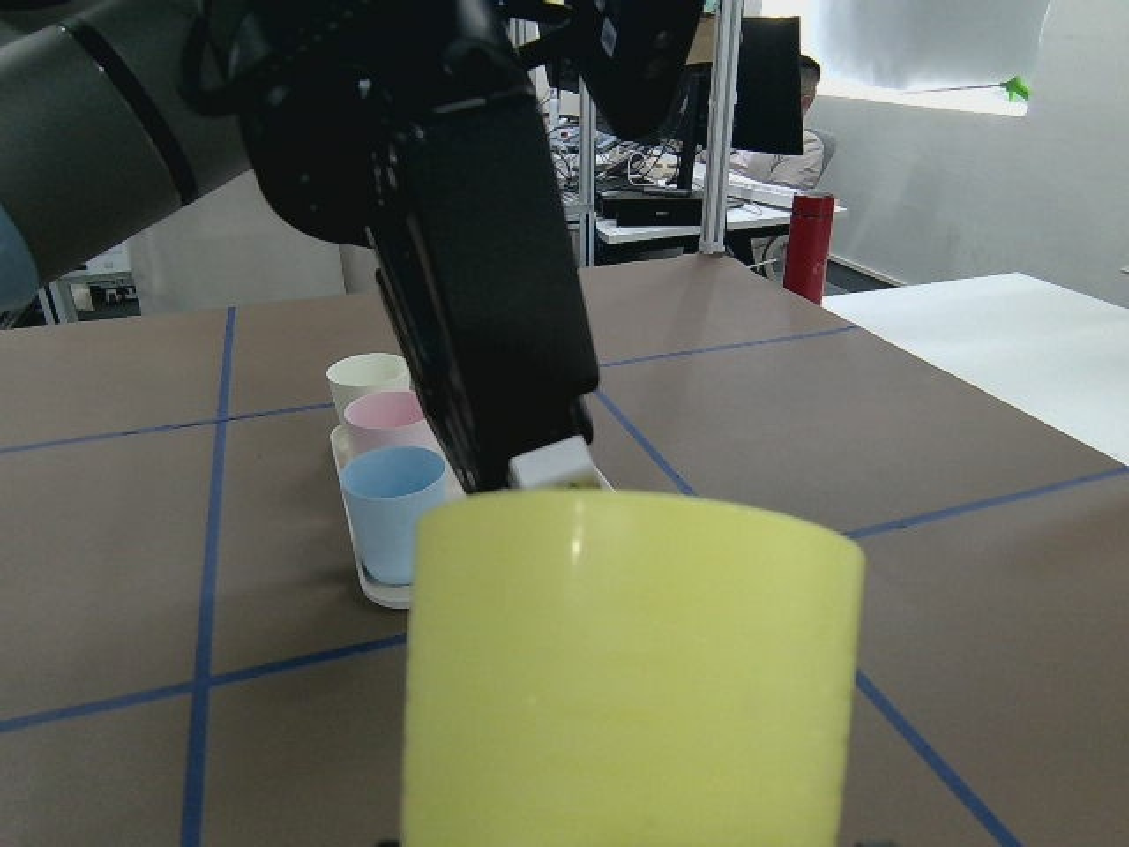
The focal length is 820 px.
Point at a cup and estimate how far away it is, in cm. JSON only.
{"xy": [632, 660], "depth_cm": 12.6}
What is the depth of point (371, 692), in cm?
51.3
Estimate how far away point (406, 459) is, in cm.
62.2
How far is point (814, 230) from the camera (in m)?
1.273
